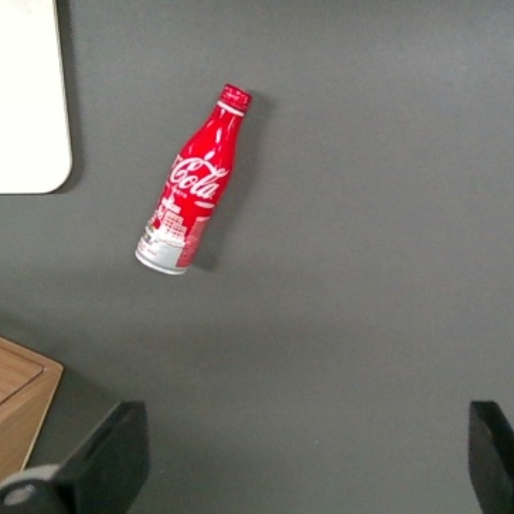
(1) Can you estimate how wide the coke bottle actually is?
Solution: 0.052 meters.
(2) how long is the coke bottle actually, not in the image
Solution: 0.187 meters.
